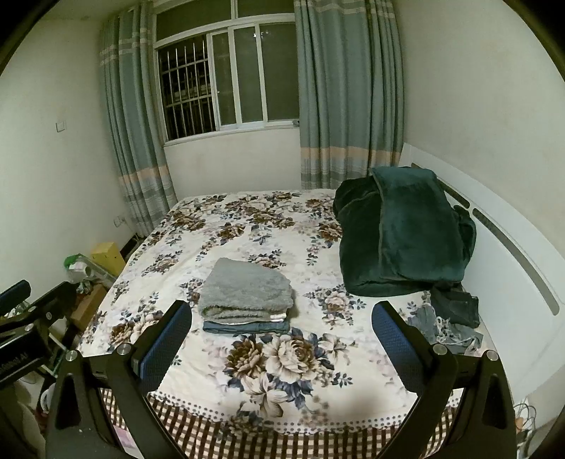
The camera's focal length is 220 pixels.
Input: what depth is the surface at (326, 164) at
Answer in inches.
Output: Approx. 67.1 inches
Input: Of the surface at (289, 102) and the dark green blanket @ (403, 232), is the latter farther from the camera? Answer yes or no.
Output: No
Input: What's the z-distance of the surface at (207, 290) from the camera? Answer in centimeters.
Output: Approx. 69.1 centimeters
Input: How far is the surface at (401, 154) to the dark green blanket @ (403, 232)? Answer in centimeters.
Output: Approx. 115.8 centimeters
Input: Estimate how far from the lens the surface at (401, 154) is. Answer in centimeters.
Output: Approx. 152.7 centimeters
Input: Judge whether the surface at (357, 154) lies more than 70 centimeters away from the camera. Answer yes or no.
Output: Yes
